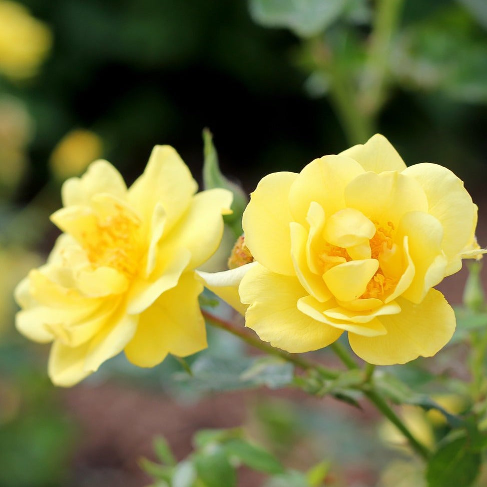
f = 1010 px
Query: Need depth of the green sepal on bud at (223, 182) from the camera.
Result: 32.2cm
Query: Checking: how far is point (262, 288) from my camera right now?
Result: 25.8cm
Query: How far does point (135, 272) lie from the point of view of this shot?
Result: 31.7cm
Query: Distance between the green sepal on bud at (223, 182) and point (285, 300) please
Result: 7.4cm
Query: How far from the camera would you say point (285, 300) is?
Result: 25.9cm
Query: Depth of point (324, 267) from the viewer?
Result: 26.3cm
